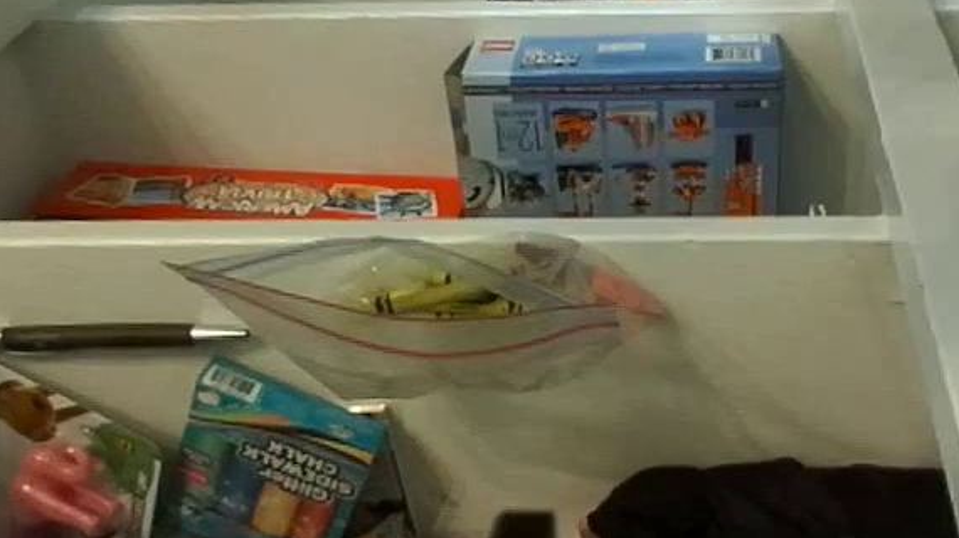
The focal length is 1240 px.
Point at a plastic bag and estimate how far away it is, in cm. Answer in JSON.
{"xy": [411, 316], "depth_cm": 55.6}
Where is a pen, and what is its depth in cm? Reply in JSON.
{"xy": [44, 337], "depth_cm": 57.6}
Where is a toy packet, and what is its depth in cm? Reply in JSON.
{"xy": [29, 476], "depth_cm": 59.0}
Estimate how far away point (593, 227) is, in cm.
55.2
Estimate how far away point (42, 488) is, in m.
0.590
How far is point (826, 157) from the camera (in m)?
0.805
